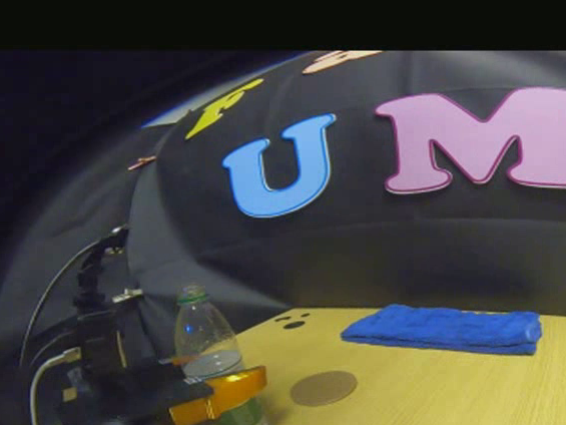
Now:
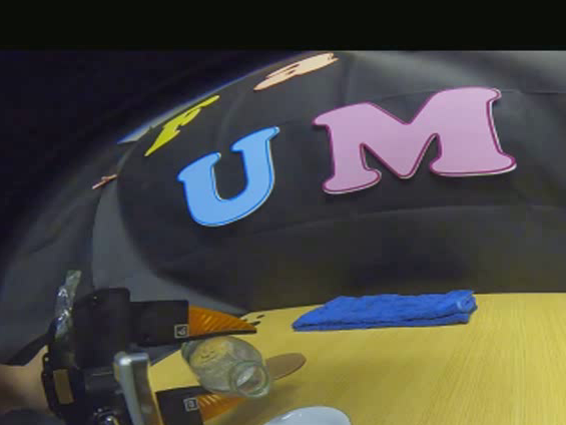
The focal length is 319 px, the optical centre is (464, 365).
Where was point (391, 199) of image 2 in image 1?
[460, 206]
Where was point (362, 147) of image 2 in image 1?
[431, 144]
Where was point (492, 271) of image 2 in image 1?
[561, 293]
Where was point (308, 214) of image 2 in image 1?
[366, 213]
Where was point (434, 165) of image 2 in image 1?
[513, 172]
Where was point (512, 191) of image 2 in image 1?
out of view
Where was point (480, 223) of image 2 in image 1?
[556, 241]
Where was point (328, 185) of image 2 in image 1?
[391, 184]
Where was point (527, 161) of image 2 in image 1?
out of view
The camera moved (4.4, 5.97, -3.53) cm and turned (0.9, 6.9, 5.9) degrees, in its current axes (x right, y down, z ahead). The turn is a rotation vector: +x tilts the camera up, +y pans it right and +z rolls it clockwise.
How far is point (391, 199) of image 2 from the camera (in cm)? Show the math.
Same point in image 1: (460, 206)
Lens distortion: too large to triangulate
Estimated depth ≈ 54.2 cm
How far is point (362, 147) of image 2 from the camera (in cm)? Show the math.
Same point in image 1: (431, 144)
Lens distortion: too large to triangulate
Estimated depth ≈ 46.6 cm
